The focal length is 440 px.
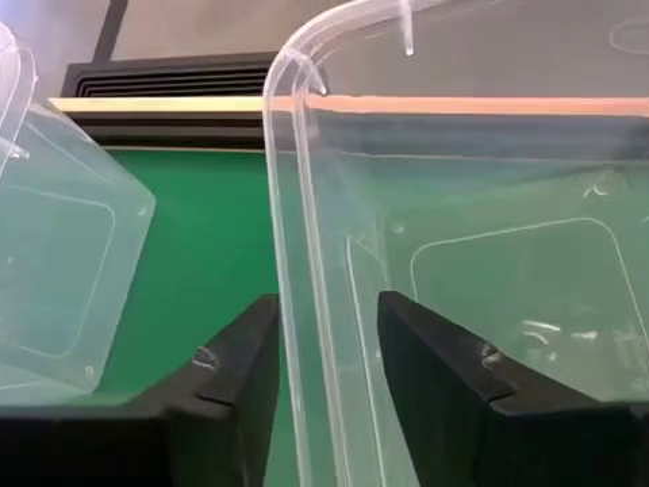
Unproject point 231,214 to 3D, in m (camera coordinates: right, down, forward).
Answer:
(-0.064, -0.020, 0.300)

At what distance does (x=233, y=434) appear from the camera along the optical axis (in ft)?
0.189

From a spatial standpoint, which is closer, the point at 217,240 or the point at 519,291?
the point at 519,291

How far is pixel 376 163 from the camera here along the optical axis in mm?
276

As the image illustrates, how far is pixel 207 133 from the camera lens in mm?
319

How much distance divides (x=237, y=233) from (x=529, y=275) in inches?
7.20

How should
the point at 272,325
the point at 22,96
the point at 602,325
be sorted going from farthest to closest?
the point at 602,325 → the point at 22,96 → the point at 272,325

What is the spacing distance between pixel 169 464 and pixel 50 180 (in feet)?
0.721

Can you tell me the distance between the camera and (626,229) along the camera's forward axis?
0.854 ft

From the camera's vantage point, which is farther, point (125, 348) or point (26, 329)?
point (125, 348)

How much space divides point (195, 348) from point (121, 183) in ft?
0.380

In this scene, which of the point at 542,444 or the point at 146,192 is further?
the point at 146,192

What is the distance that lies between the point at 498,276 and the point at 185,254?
20.0 centimetres

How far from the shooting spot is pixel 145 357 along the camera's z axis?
0.283m

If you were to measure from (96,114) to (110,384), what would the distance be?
21.2 centimetres

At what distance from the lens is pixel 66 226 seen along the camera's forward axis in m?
0.228

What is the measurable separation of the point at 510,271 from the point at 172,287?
0.702ft

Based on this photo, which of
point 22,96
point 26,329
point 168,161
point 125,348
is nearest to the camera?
point 22,96

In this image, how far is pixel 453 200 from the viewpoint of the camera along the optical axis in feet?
0.902

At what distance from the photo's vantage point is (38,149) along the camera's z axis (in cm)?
19.8

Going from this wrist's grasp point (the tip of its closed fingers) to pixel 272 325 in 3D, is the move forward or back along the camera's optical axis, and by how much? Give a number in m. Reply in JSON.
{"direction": "back", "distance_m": 0.024}

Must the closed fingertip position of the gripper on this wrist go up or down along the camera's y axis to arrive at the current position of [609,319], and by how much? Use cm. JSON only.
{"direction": "down", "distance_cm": 2.3}

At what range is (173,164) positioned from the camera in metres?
0.320

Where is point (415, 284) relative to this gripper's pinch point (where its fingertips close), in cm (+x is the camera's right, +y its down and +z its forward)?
(5.0, 0.6, 16.1)

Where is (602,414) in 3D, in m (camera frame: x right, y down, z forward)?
(0.025, 0.015, 0.041)

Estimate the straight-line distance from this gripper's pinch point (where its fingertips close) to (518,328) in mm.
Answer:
182

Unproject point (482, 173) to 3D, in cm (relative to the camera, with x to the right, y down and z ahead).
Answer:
(9.7, -4.3, 27.7)
